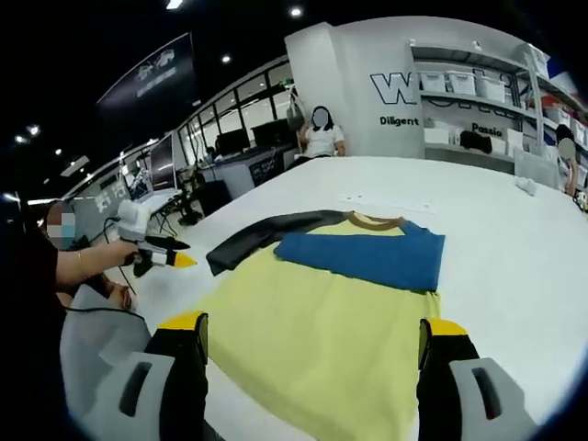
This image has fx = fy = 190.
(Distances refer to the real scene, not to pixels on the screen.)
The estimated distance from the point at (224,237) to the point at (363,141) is two hundred fifty centimetres.
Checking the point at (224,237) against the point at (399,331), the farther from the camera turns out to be the point at (224,237).
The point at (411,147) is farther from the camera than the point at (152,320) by one hundred eighty-two centimetres.
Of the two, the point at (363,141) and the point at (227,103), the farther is the point at (227,103).
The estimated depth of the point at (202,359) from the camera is seven centimetres.
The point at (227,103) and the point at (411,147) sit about four hundred twelve centimetres from each other.
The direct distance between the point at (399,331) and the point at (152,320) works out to forty-three centimetres.
